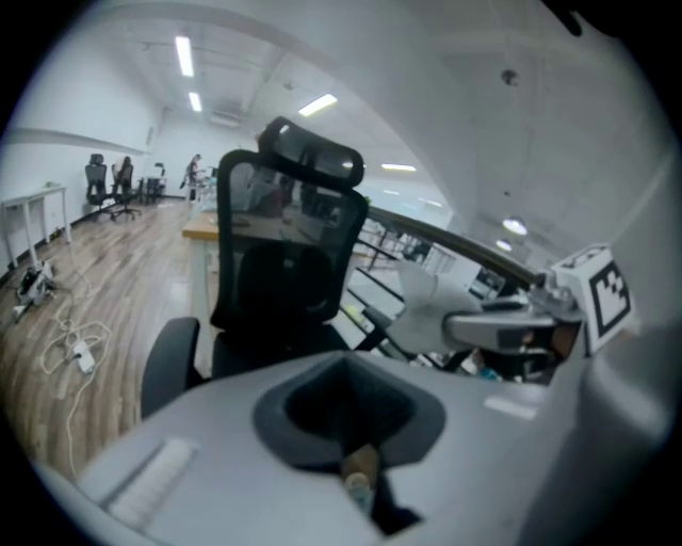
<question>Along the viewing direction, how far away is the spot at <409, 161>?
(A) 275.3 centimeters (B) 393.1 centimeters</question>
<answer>(B) 393.1 centimeters</answer>
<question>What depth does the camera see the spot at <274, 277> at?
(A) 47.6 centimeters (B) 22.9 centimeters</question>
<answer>(A) 47.6 centimeters</answer>
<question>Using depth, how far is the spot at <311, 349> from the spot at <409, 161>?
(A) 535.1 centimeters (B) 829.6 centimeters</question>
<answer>(A) 535.1 centimeters</answer>
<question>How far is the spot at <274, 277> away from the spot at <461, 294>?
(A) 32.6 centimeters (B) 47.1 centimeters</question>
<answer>(B) 47.1 centimeters</answer>
